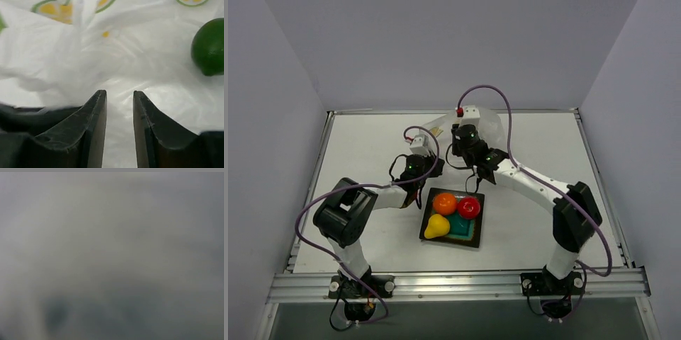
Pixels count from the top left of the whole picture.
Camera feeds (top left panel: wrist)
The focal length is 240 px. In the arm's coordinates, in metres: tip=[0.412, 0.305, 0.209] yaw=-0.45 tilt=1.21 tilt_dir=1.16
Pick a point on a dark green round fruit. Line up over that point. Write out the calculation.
Dark green round fruit: pixel (218, 46)
Going straight down, the gripper lands at: (137, 126)
Gap right in the image ≈ 0.106 m
Gap up in the image ≈ 0.090 m
Image right, in the arm's axes = (cos(yaw), sin(yaw)) = (cos(-0.45), sin(-0.45)) = (0.900, -0.435)
Image up, in the arm's axes = (-sin(yaw), cos(yaw)) = (0.435, 0.900)
Move = gap right × image right + gap up × image up = 0.106 × (0.900, -0.435) + 0.090 × (0.435, 0.900) = (0.135, 0.035) m
Goal = tip + move = (0.412, 0.305) + (0.135, 0.035) = (0.547, 0.340) m
Length of the move = √(0.135² + 0.035²) = 0.139 m
Lined up before moving (within 0.02 m)? 0.139 ≥ 0.02, so no
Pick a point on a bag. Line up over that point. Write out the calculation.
Bag: pixel (127, 33)
Going straight down, the gripper lands at: (137, 126)
Gap right in the image ≈ -0.012 m
Gap up in the image ≈ 0.140 m
Image right, in the arm's axes = (cos(yaw), sin(yaw)) = (cos(-0.45), sin(-0.45)) = (0.900, -0.435)
Image up, in the arm's axes = (-sin(yaw), cos(yaw)) = (0.435, 0.900)
Move = gap right × image right + gap up × image up = -0.012 × (0.900, -0.435) + 0.140 × (0.435, 0.900) = (0.050, 0.131) m
Goal = tip + move = (0.412, 0.305) + (0.050, 0.131) = (0.462, 0.436) m
Length of the move = √(0.050² + 0.131²) = 0.140 m
Lined up before moving (within 0.02 m)? 0.140 ≥ 0.02, so no
